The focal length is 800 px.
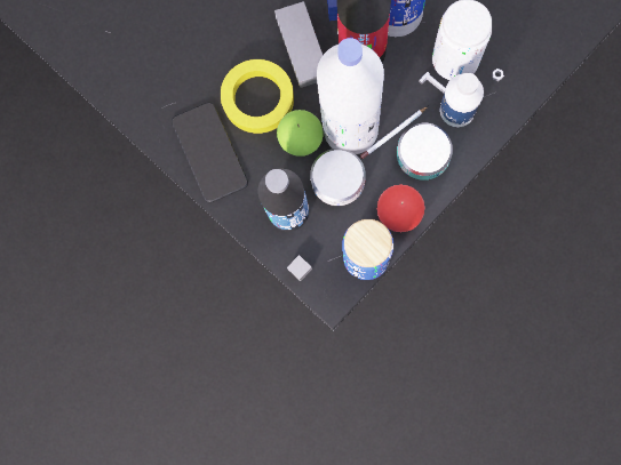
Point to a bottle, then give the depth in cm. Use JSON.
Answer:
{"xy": [284, 199], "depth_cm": 109.1}

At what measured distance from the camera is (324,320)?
122.7cm

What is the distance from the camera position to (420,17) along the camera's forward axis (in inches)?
50.27

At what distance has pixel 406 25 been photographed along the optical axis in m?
1.26

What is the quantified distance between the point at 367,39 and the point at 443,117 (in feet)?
0.62

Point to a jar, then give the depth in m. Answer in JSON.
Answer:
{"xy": [461, 38], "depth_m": 1.146}

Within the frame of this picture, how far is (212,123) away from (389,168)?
28.9 cm

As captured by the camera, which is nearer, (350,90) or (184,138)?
(350,90)

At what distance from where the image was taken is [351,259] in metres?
1.10

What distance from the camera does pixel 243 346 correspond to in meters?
2.15

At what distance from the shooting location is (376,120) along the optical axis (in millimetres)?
1168

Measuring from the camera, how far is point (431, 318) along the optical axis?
83.92 inches

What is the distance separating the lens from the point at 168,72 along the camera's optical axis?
1311 millimetres

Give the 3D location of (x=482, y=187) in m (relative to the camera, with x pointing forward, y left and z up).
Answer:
(2.187, -0.472, 0.123)

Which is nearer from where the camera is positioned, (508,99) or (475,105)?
(475,105)

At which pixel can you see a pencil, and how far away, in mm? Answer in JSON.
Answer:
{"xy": [392, 133], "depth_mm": 1266}

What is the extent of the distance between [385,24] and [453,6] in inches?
4.03

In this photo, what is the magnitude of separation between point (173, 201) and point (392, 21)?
1128 millimetres

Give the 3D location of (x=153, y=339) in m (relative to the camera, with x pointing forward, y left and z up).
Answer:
(2.161, 0.415, -0.286)

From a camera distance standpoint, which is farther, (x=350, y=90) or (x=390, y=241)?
(x=390, y=241)
